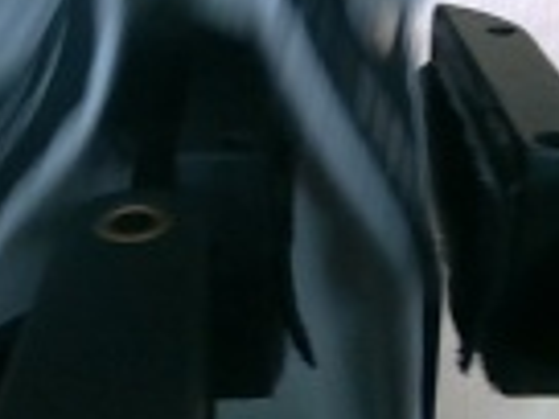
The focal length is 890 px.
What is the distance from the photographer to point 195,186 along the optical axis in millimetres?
81

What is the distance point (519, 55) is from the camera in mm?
93

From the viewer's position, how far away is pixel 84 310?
0.221 ft

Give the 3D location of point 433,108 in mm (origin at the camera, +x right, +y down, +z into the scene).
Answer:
(17, -12, 100)

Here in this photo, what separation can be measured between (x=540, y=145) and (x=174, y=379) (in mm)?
39

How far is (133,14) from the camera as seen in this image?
0.10m

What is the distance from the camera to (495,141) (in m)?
0.08

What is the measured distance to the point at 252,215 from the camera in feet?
0.27

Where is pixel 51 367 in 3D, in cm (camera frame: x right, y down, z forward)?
(-1.5, 1.1, 6.2)

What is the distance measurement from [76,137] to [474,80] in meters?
0.05

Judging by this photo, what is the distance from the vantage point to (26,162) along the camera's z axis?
0.11m

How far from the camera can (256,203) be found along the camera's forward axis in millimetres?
81

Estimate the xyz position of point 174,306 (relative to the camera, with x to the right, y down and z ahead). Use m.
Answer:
(-0.008, 0.007, 0.068)

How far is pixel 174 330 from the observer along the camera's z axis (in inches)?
2.59
